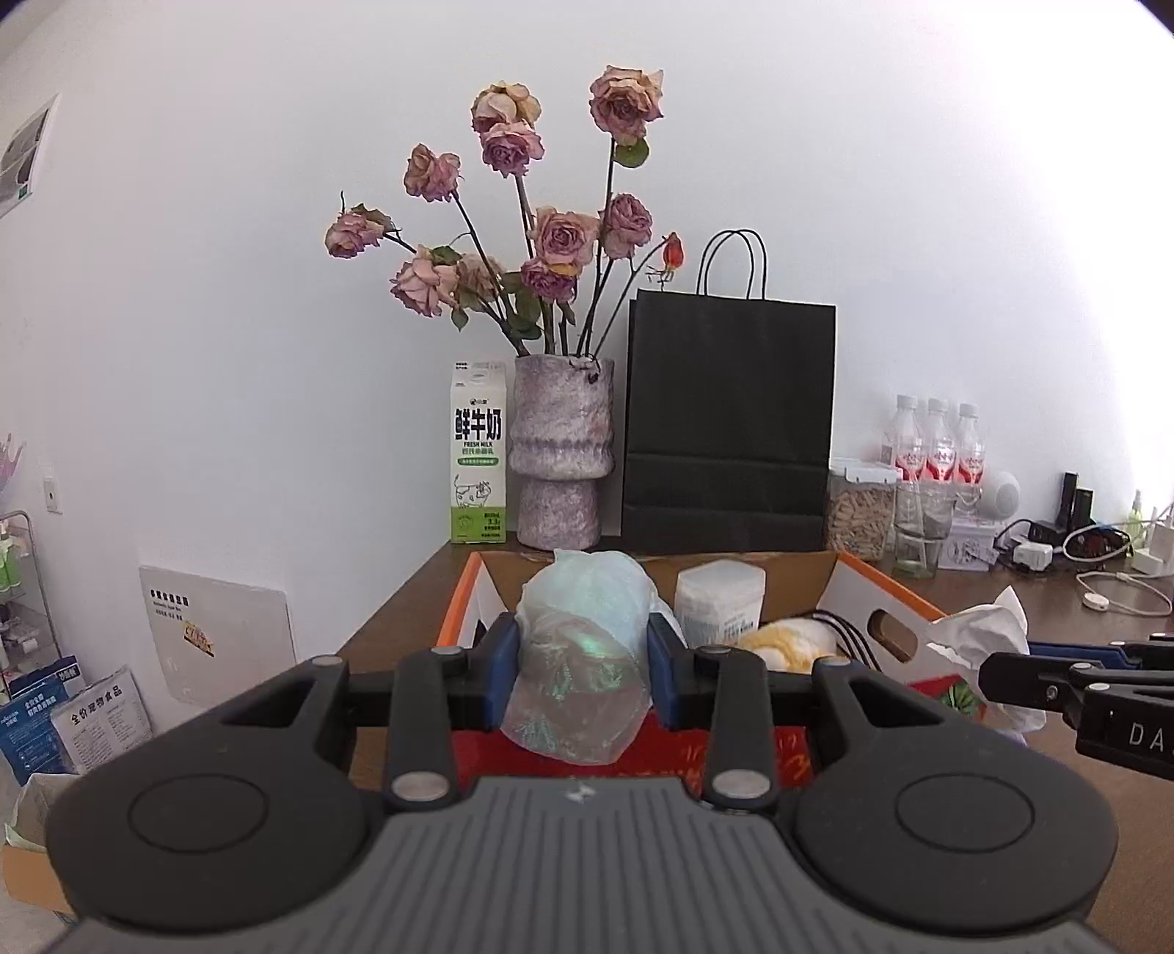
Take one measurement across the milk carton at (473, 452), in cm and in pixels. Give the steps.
Actual size ≈ 6.9 cm
Endpoints: (451, 452), (505, 452)
Apparent size = 505 − 451 = 54 px
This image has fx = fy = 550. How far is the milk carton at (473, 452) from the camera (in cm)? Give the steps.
Depth = focal length × actual size ÷ apparent size = 550 × 6.9 ÷ 54 = 70.3 cm
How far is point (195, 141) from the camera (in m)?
0.720
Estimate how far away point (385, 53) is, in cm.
67.8
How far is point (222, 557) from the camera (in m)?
0.868
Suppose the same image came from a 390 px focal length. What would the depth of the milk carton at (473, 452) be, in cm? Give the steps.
Depth = focal length × actual size ÷ apparent size = 390 × 6.9 ÷ 54 = 49.8 cm
